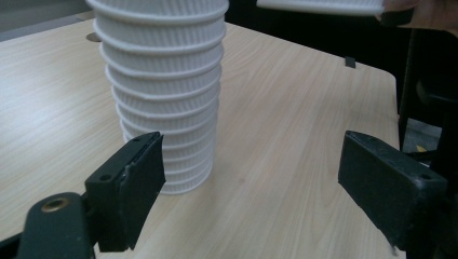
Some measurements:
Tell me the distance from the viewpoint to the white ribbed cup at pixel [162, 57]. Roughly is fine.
13 centimetres.
